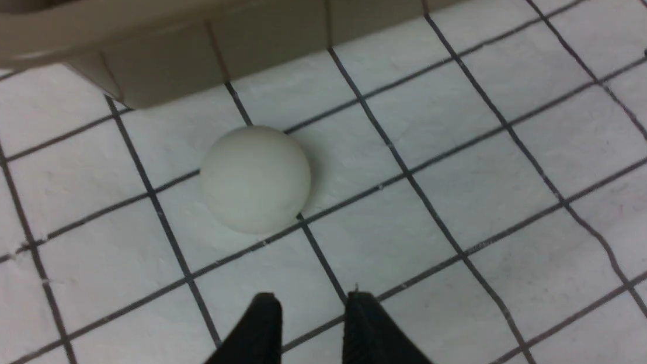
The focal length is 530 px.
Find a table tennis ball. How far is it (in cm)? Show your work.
Position in the image: (254, 166)
Edge pixels: (201, 180), (310, 180)
Apparent size = 310 - 201 = 109 px
True size ≈ 4.0 cm
Depth = focal length × true size / apparent size = 530 × 4.0 / 109 = 19.4 cm
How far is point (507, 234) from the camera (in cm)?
21.1
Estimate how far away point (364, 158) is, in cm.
22.3
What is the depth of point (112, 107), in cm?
23.0
